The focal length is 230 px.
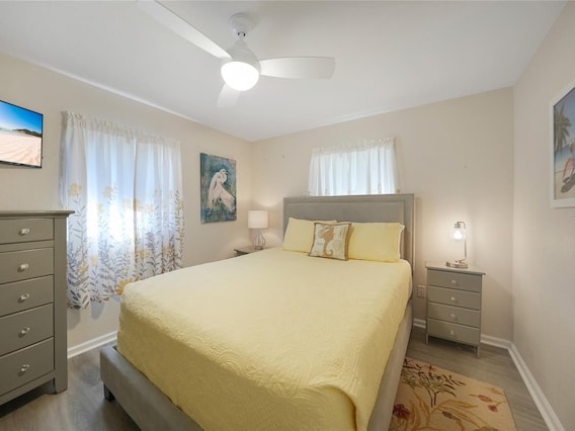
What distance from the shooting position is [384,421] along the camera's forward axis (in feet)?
3.51

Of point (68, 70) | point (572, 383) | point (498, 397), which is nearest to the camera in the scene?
point (572, 383)

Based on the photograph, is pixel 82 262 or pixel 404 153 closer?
pixel 82 262

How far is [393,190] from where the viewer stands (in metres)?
2.71

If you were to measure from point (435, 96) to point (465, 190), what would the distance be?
1.02 metres

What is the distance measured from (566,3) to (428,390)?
2.54m

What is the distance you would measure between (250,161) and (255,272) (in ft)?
8.42

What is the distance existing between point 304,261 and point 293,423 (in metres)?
1.62

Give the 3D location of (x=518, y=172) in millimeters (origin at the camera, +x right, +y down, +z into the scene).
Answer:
(2030, -380, 2046)

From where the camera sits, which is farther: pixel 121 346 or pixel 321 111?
pixel 321 111

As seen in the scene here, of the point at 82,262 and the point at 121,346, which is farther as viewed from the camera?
the point at 82,262

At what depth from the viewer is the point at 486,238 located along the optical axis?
2.29m

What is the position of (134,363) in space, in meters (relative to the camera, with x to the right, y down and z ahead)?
(-0.89, 0.86, 1.32)

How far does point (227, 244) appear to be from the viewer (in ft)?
11.6

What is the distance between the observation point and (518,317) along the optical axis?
6.59ft

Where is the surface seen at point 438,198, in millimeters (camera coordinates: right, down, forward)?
(1636, -183, 2509)

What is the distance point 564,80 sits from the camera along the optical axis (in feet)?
4.48

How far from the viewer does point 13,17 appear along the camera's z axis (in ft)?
4.59

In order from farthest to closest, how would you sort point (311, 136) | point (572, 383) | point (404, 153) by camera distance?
point (311, 136), point (404, 153), point (572, 383)

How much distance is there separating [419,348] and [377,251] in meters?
0.96

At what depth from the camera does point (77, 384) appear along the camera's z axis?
1682 mm

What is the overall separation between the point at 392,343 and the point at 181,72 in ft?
8.46

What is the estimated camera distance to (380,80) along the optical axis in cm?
212
